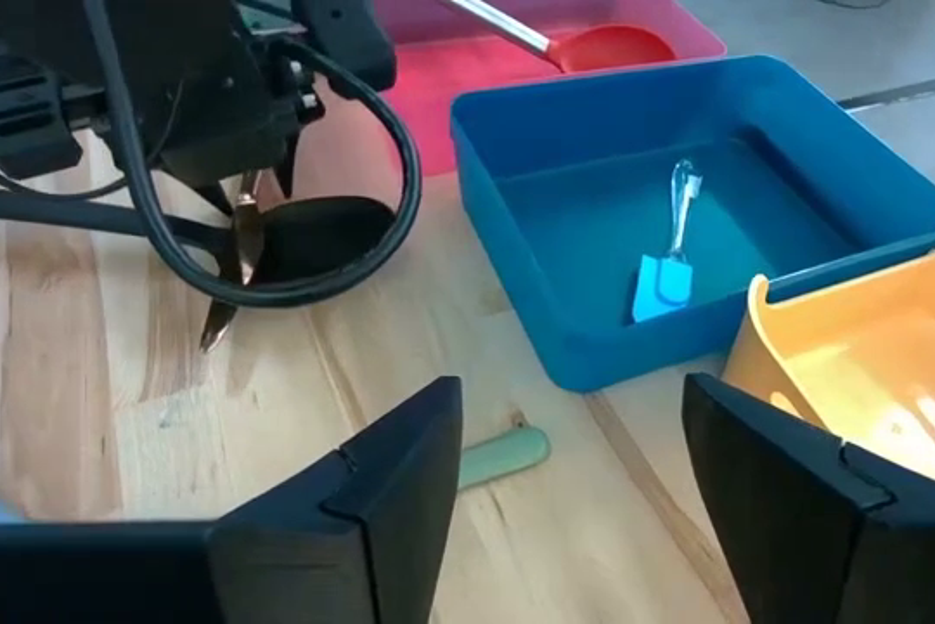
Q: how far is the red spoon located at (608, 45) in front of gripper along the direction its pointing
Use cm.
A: The red spoon located at (608, 45): 41.4 centimeters.
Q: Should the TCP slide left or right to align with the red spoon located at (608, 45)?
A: Right.
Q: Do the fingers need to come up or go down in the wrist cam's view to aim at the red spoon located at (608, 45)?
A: Looks like up.
